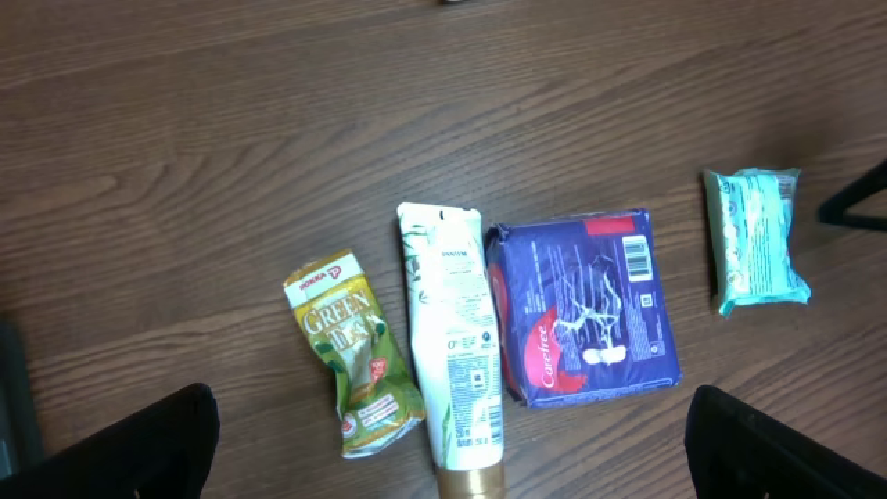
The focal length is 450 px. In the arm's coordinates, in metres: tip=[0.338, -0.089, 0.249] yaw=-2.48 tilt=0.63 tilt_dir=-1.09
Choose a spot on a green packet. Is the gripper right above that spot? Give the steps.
Green packet: at (380, 408)
Going straight down, the gripper lands at: (401, 351)
Offset right in the image ≈ -0.013 m
Offset up in the image ≈ -0.034 m
Image right, in the arm's axes = (cos(yaw), sin(yaw)) = (cos(-2.48), sin(-2.48)) = (-0.789, -0.614)
Image up, in the arm's axes = (-sin(yaw), cos(yaw)) = (0.614, -0.789)
Move = offset right × image right + offset up × image up = -0.013 × (-0.789, -0.614) + (-0.034) × (0.614, -0.789) = (-0.011, 0.035) m
New position = tip + move = (0.338, -0.089) + (-0.011, 0.035) = (0.327, -0.054) m
Distance to move = √((-0.011)² + 0.035²) = 0.037 m
Lined up (within 0.02 m)? 0.037 ≥ 0.02, so no
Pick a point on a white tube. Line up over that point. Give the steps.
White tube: at (453, 331)
Going straight down, the gripper lands at: (401, 351)
Offset right in the image ≈ 0.037 m
Offset up in the image ≈ 0.013 m
Image right, in the arm's axes = (cos(yaw), sin(yaw)) = (cos(-2.48), sin(-2.48)) = (-0.789, -0.614)
Image up, in the arm's axes = (-sin(yaw), cos(yaw)) = (0.614, -0.789)
Move = offset right × image right + offset up × image up = 0.037 × (-0.789, -0.614) + 0.013 × (0.614, -0.789) = (-0.021, -0.033) m
New position = tip + move = (0.338, -0.089) + (-0.021, -0.033) = (0.317, -0.122) m
Distance to move = √((-0.021)² + (-0.033)²) = 0.039 m
Already lined up (within 0.02 m)? 0.039 ≥ 0.02, so no
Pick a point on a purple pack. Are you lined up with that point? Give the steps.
Purple pack: at (589, 351)
Going straight down, the gripper lands at: (401, 351)
Offset right in the image ≈ 0.127 m
Offset up in the image ≈ 0.001 m
Image right, in the arm's axes = (cos(yaw), sin(yaw)) = (cos(-2.48), sin(-2.48)) = (-0.789, -0.614)
Image up, in the arm's axes = (-sin(yaw), cos(yaw)) = (0.614, -0.789)
Move = offset right × image right + offset up × image up = 0.127 × (-0.789, -0.614) + 0.001 × (0.614, -0.789) = (-0.100, -0.079) m
New position = tip + move = (0.338, -0.089) + (-0.100, -0.079) = (0.238, -0.168) m
Distance to move = √((-0.100)² + (-0.079)²) = 0.127 m
Lined up (within 0.02 m)? 0.127 ≥ 0.02, so no
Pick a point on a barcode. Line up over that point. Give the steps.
Barcode: at (639, 264)
Going straight down, the gripper lands at: (401, 351)
Offset right in the image ≈ 0.167 m
Offset up in the image ≈ 0.061 m
Image right, in the arm's axes = (cos(yaw), sin(yaw)) = (cos(-2.48), sin(-2.48)) = (-0.789, -0.614)
Image up, in the arm's axes = (-sin(yaw), cos(yaw)) = (0.614, -0.789)
Move = offset right × image right + offset up × image up = 0.167 × (-0.789, -0.614) + 0.061 × (0.614, -0.789) = (-0.094, -0.151) m
New position = tip + move = (0.338, -0.089) + (-0.094, -0.151) = (0.244, -0.240) m
Distance to move = √((-0.094)² + (-0.151)²) = 0.178 m
Already lined up (within 0.02 m)? 0.178 ≥ 0.02, so no
